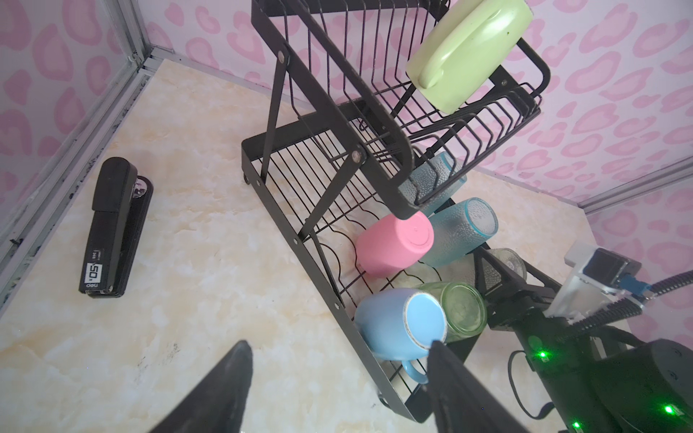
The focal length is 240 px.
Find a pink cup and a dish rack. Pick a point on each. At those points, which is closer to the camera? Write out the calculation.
Pink cup: at (395, 241), depth ~ 30.3 cm
Dish rack: at (340, 170), depth ~ 19.0 cm
Comparison: 19.0 < 30.3
Answer: dish rack
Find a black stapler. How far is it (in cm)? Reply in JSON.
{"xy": [123, 190], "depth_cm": 28.2}
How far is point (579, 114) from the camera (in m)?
0.503
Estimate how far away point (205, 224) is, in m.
0.352
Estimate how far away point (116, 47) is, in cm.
42.3
